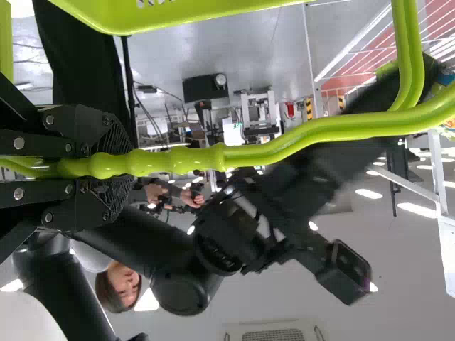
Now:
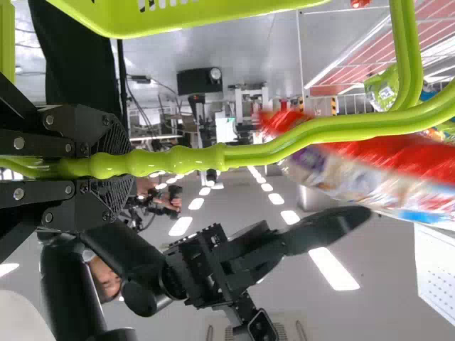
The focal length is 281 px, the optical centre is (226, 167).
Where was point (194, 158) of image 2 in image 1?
moved
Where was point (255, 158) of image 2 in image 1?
moved
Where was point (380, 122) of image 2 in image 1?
moved
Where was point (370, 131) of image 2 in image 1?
moved
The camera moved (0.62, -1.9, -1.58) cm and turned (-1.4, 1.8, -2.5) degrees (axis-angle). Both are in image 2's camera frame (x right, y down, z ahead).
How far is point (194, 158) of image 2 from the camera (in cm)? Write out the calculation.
Match in image 1: it moved, so can't triangulate
Depth ≈ 13.6 cm
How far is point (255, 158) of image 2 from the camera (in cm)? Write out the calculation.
Match in image 1: it moved, so can't triangulate
Depth ≈ 13.8 cm
